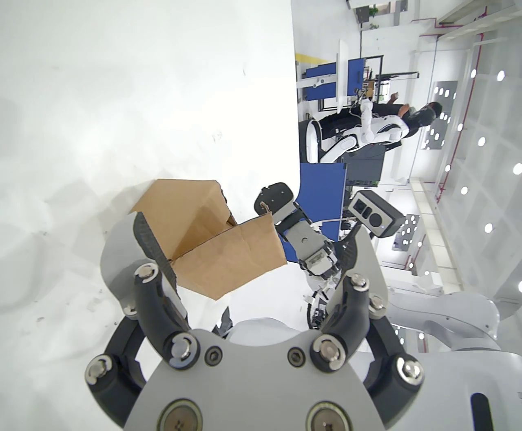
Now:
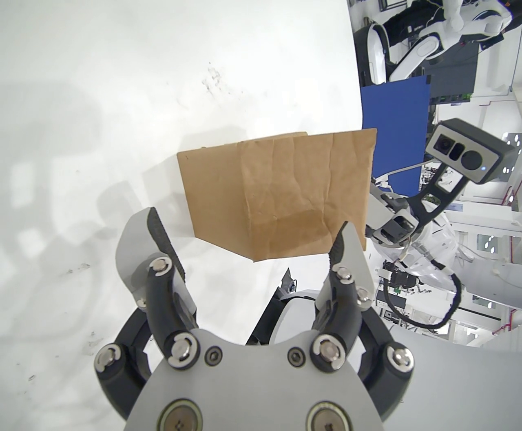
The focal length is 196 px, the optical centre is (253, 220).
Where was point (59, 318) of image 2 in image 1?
[84, 270]
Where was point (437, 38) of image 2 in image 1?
[355, 138]
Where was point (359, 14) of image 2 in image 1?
[304, 110]
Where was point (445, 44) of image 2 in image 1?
[361, 143]
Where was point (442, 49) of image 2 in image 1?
[358, 146]
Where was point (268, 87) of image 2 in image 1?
[246, 149]
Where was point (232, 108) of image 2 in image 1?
[224, 156]
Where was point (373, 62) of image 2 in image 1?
[309, 146]
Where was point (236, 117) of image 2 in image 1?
[225, 162]
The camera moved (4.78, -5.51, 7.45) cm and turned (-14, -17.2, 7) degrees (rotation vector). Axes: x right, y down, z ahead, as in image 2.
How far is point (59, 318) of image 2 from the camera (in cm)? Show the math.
In image 1: (84, 270)
Lens distortion: too large to triangulate
Depth by eye ≈ 12.2 cm
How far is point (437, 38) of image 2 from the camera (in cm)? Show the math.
In image 1: (355, 138)
Lens distortion: too large to triangulate
Depth by eye ≈ 139.5 cm
